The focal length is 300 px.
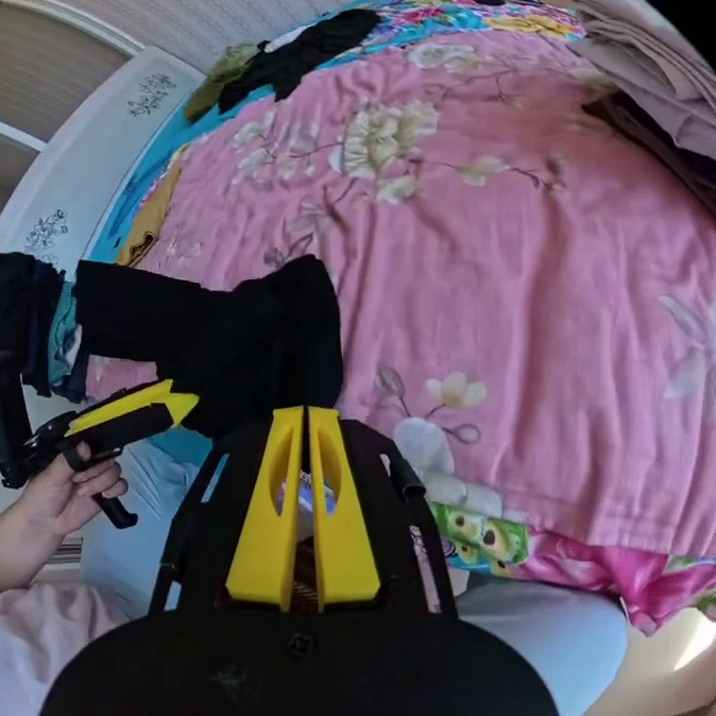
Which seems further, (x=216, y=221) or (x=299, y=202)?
(x=216, y=221)

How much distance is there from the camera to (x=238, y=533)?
0.195ft

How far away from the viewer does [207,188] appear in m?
0.572

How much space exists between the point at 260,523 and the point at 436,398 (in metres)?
0.196

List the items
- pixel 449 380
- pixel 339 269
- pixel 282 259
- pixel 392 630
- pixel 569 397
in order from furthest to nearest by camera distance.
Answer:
pixel 282 259, pixel 339 269, pixel 449 380, pixel 569 397, pixel 392 630

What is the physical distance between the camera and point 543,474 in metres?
0.191

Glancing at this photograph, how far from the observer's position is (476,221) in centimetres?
27.2

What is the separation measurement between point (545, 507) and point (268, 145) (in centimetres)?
72.4

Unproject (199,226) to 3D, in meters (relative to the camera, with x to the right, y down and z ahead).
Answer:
(-0.299, -0.273, 0.518)

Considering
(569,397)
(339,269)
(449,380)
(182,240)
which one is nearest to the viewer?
(569,397)

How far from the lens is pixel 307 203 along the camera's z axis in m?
0.398

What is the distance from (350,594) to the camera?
0.051 m

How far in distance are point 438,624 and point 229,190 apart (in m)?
0.668

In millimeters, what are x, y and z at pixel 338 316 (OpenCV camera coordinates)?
(-19, -42, 301)

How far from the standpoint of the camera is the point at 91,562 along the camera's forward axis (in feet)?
0.895

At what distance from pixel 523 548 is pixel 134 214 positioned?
56.71 inches

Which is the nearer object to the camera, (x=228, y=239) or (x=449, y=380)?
(x=449, y=380)

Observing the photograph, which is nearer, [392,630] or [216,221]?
[392,630]

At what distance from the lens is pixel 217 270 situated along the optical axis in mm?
431

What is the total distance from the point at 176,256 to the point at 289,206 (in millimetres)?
272

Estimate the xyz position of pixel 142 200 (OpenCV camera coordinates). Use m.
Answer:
(-0.786, -0.659, 0.896)

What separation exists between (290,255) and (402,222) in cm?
14.6

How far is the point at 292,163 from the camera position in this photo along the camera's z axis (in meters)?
0.464
